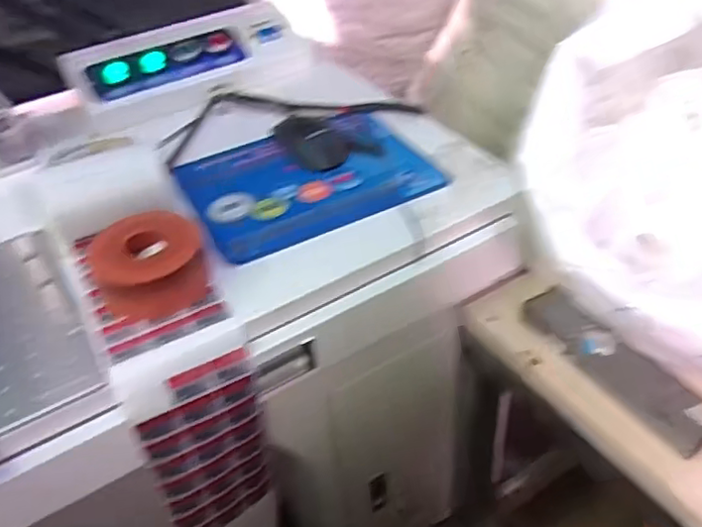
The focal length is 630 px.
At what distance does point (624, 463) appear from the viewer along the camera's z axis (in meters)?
0.542

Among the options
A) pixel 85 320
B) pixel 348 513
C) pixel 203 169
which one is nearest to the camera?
pixel 85 320

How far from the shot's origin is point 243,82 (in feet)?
2.835

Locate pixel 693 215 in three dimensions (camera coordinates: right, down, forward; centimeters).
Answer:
(29.8, -4.2, 54.7)

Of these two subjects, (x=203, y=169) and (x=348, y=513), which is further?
(x=348, y=513)

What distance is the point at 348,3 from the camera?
127.3 cm

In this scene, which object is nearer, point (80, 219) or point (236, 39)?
point (80, 219)

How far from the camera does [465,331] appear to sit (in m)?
0.697

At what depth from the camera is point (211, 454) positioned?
56.3 cm

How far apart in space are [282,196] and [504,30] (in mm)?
506

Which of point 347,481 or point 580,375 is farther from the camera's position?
point 347,481

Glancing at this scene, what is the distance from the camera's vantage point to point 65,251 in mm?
622

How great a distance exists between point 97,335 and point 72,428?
0.080m

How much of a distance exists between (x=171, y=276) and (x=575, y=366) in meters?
0.393

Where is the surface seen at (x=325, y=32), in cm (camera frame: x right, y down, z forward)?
(-5.5, -50.7, 137.6)

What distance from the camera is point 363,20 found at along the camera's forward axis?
4.232 feet

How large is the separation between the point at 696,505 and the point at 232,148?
58.9 cm

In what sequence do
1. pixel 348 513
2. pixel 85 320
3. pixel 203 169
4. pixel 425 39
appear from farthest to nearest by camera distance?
pixel 425 39 → pixel 348 513 → pixel 203 169 → pixel 85 320

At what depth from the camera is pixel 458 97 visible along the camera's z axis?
1111mm

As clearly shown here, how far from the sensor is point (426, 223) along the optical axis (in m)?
0.600

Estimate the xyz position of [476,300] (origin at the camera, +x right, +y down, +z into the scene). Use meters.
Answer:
(0.135, 0.040, 0.679)

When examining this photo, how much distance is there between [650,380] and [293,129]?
455mm

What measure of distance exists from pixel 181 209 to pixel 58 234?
12.5 centimetres
